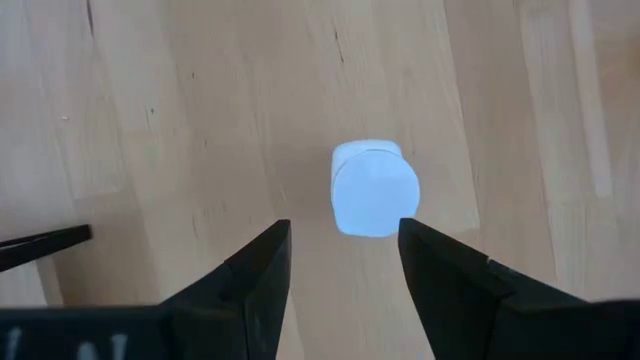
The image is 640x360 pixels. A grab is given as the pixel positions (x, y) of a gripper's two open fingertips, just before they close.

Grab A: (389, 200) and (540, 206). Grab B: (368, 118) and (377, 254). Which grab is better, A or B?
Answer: B

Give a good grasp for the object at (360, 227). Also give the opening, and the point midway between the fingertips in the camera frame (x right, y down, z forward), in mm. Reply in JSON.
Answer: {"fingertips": [[324, 234], [410, 145]], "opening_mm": 66, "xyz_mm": [25, 6, 172]}

